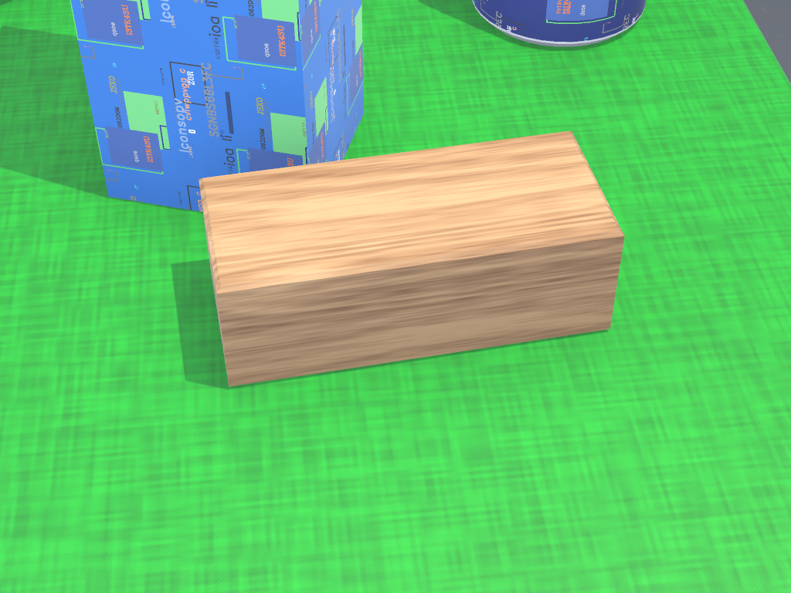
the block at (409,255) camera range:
39 centimeters
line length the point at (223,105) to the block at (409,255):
9 centimeters
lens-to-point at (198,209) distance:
47 centimeters
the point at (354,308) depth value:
39 centimeters
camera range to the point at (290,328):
39 centimeters
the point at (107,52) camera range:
43 centimeters
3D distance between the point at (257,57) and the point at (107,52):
5 centimeters
